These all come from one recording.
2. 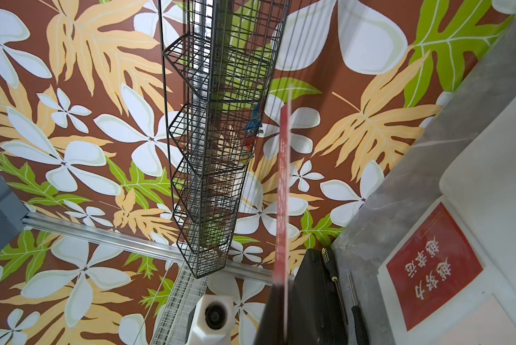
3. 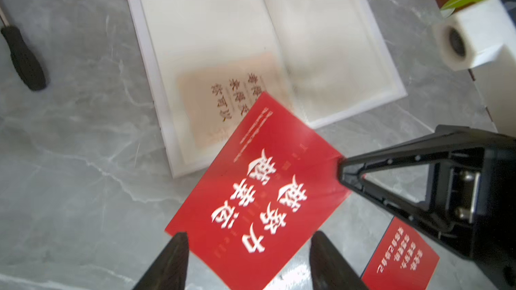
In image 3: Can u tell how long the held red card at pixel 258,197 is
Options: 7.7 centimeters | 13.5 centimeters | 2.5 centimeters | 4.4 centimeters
13.5 centimeters
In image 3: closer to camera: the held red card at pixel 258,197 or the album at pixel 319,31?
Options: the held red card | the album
the held red card
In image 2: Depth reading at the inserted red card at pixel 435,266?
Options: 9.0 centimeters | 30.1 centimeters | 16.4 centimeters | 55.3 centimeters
30.1 centimeters
